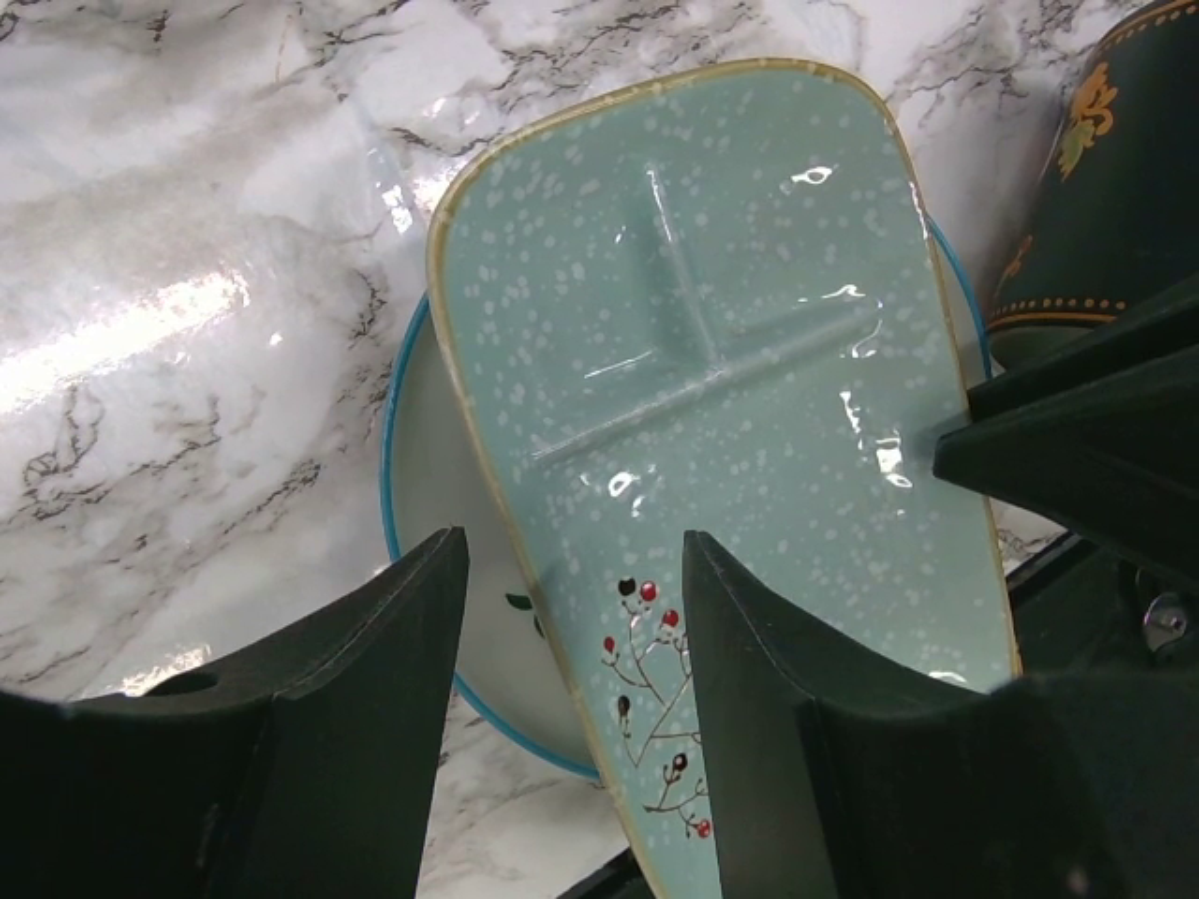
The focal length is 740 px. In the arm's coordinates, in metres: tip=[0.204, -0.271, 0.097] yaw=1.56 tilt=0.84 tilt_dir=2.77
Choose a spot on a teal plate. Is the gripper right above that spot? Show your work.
Teal plate: pixel (694, 319)
Going straight down, the gripper lands at: (541, 530)
Offset right in the image ≈ 0.046 m
Offset up in the image ≈ 0.050 m
Image right, in the arm's axes = (cos(yaw), sin(yaw)) = (cos(1.56), sin(1.56)) = (0.011, 1.000)
Image up, in the arm's axes = (-sin(yaw), cos(yaw)) = (-1.000, 0.011)
Move = offset right × image right + offset up × image up = 0.046 × (0.011, 1.000) + 0.050 × (-1.000, 0.011) = (-0.049, 0.047) m
Goal = tip + move = (0.204, -0.271) + (-0.049, 0.047) = (0.155, -0.224) m
Length of the move = √((-0.049)² + 0.047²) = 0.068 m
Lined up (within 0.02 m)? 0.068 ≥ 0.02, so no
